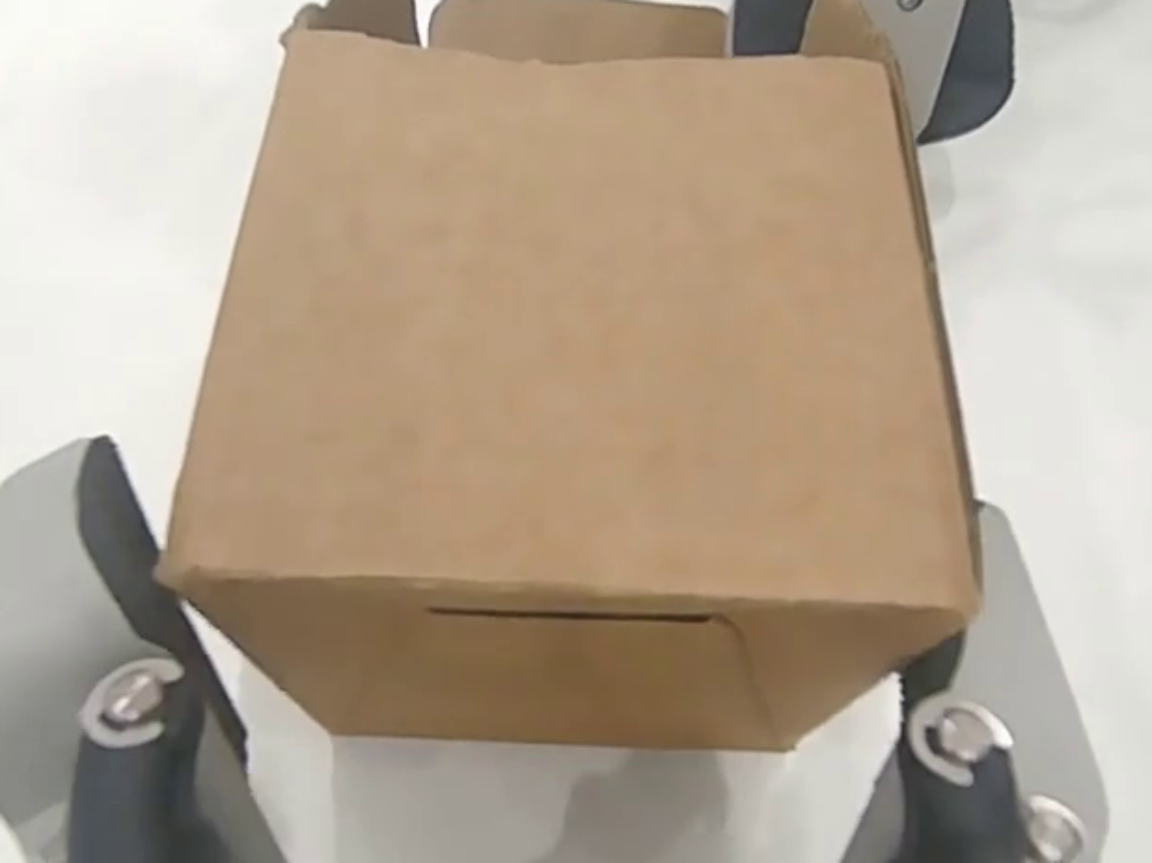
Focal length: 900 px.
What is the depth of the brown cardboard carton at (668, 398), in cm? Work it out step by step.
Actual size ≈ 8.2 cm
Edge pixels: (202, 377), (957, 412)
Size in pixels = √((957 - 202)² + (412 - 377)²) = 756 px
Depth = focal length × actual size / size in pixels = 900 × 8.2 / 756 = 9.8 cm
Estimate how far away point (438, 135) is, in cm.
11.4
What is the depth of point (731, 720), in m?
0.133
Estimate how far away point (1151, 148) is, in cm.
22.6
